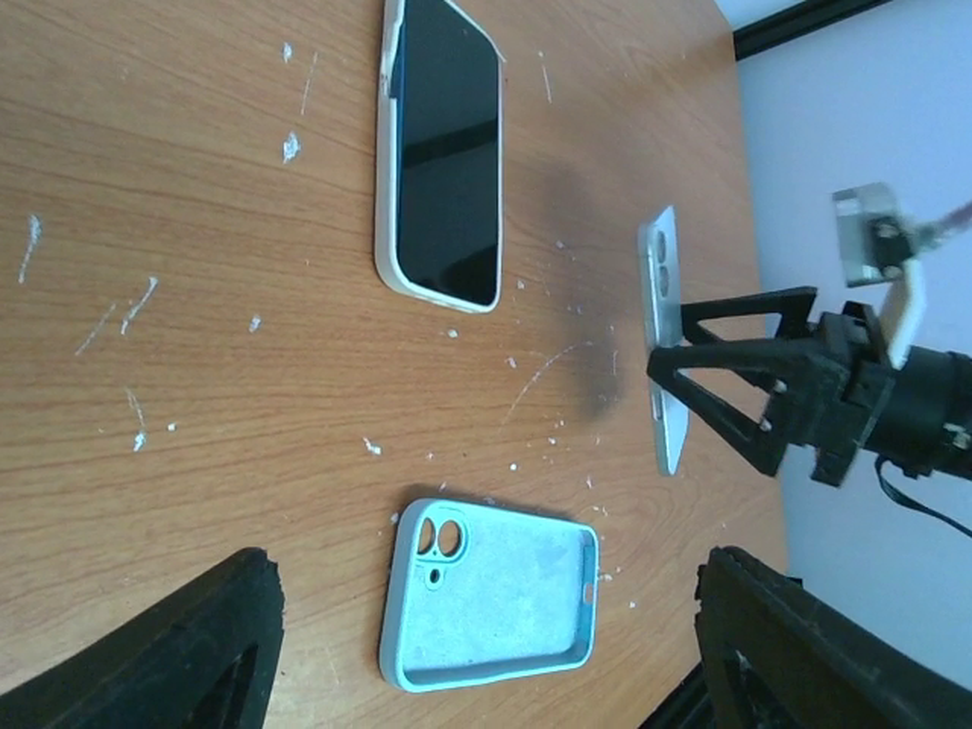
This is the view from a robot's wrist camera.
(1) I need to know whether the phone seen at (x=441, y=84) is less than 60 cm from the hand's fingertips.
Solution: Yes.
(2) From the wrist cam's point of view, where is the case seen at (x=497, y=611) relative to the gripper's aim, horizontally and vertically (centimeters)?
Solution: Right 0.5 cm; down 15.7 cm.
(3) Moving forward 8 cm along where it's aimed, does the hand stay short of the case seen at (x=497, y=611)?
Solution: Yes.
